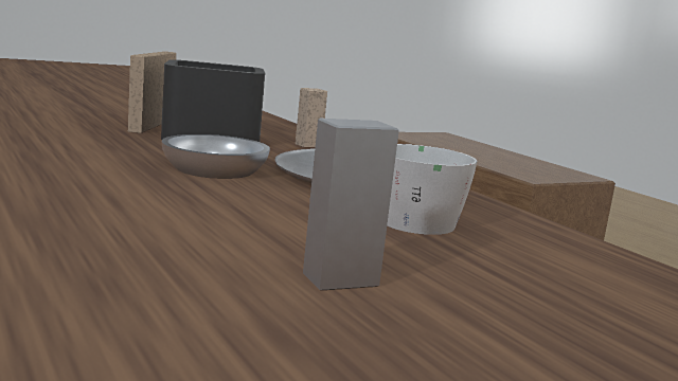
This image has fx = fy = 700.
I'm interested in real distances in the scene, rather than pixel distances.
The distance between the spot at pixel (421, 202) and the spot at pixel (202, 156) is 6.5 inches.
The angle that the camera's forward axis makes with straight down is 76 deg.
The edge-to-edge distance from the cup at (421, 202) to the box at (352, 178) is 3.0 inches.
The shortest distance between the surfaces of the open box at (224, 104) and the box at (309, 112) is 1.4 inches.
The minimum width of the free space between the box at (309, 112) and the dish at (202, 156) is 4.1 inches.
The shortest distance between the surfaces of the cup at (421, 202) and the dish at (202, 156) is 4.0 inches.
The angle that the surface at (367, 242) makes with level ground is 90 deg.
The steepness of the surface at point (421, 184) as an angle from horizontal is 82 deg.
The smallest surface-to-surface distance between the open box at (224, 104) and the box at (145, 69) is 0.5 inches.
